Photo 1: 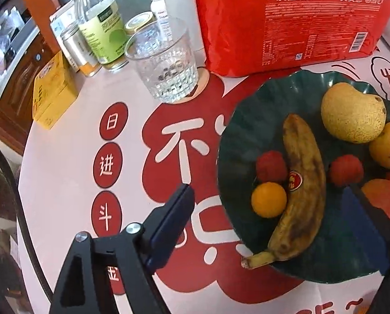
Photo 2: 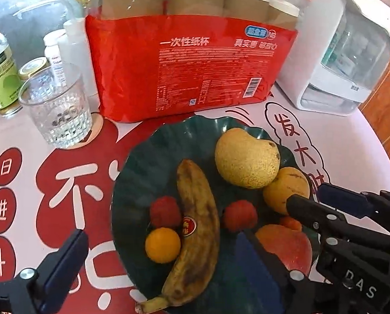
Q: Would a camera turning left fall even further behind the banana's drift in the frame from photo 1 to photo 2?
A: No
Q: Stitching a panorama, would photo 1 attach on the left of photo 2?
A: Yes
